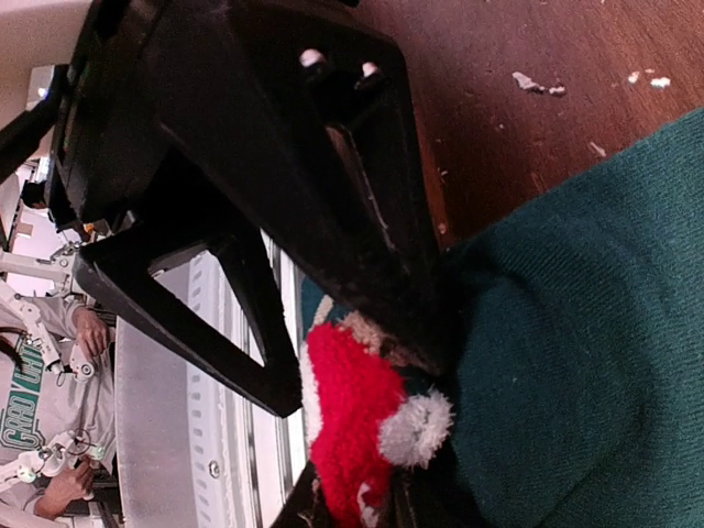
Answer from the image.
Can you estimate how far point 132,180 is from point 243,505? Give it in centimetres. -> 15.7 cm
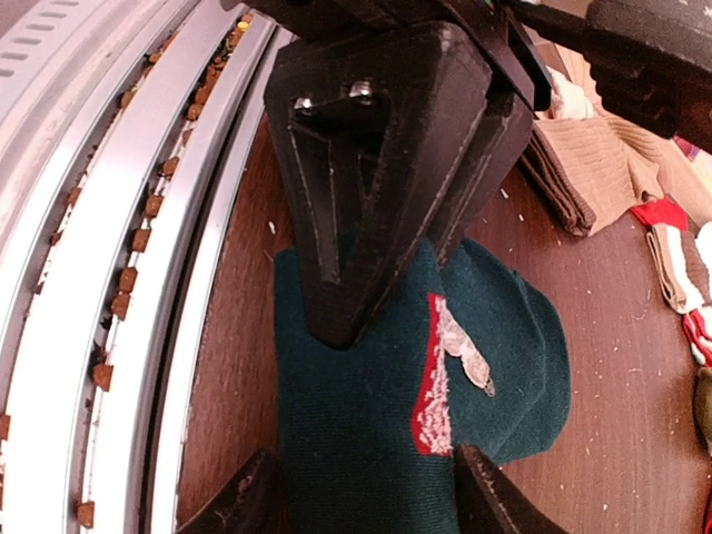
Can you estimate how far point 366,33 is from point 427,348? Give it in centimetres. -> 7.7 cm
